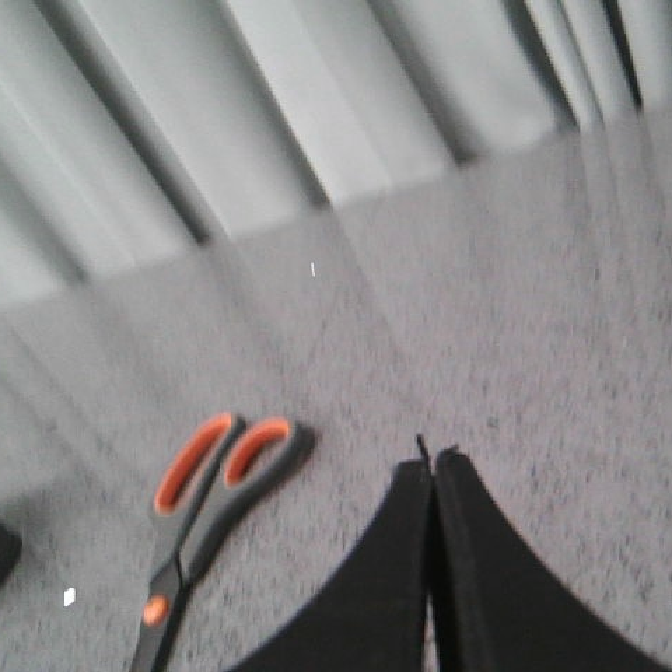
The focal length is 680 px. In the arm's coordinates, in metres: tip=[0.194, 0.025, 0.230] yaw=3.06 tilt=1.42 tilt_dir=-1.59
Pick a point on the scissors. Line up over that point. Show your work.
Scissors: at (202, 525)
Spot straight below the gripper: below the image
Error right in the image ≈ -0.158 m
Error up in the image ≈ 0.141 m
Image right, in the arm's axes = (cos(yaw), sin(yaw)) = (cos(3.06), sin(3.06)) = (-0.997, 0.082)
Image up, in the arm's axes = (-sin(yaw), cos(yaw)) = (-0.082, -0.997)
Move = error right * image right + error up * image up = -0.158 * (-0.997, 0.082) + 0.141 * (-0.082, -0.997) = (0.146, -0.154) m
New position = tip + move = (0.194, 0.025) + (0.146, -0.154) = (0.340, -0.129) m
Length of the move = sqrt(0.146^2 + (-0.154)^2) = 0.212 m
Lined up to begin with (within 0.02 m)? 0.212 >= 0.02, so no
